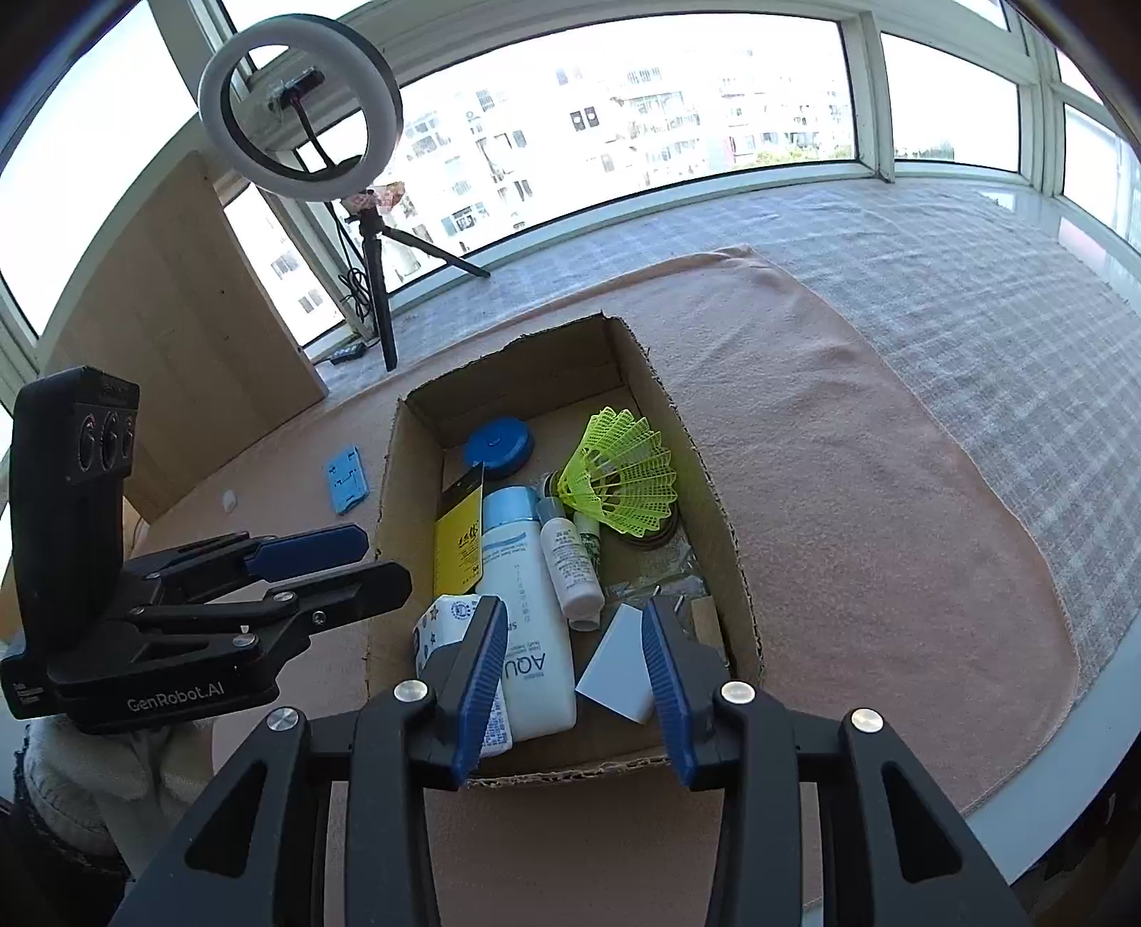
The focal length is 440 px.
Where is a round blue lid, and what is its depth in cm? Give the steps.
Position in the image: (500, 446)
Opposite edges: (473, 466), (528, 429)
Size in the image = √((528 − 473)² + (466 − 429)²) = 66 px
Actual size ≈ 4.6 cm
Distance = focal length × actual size ÷ size in the image = 440 × 4.6 ÷ 66 = 30.7 cm
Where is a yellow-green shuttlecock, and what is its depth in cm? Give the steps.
Position in the image: (620, 478)
Opposite edges: (600, 521), (649, 425)
Size in the image = √((649 − 600)² + (521 − 425)²) = 108 px
Actual size ≈ 5.5 cm
Distance = focal length × actual size ÷ size in the image = 440 × 5.5 ÷ 108 = 22.4 cm
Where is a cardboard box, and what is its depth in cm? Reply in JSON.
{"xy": [553, 378], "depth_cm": 30.6}
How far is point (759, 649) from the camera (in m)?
0.136
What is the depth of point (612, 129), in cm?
44.8
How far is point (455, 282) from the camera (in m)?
0.551
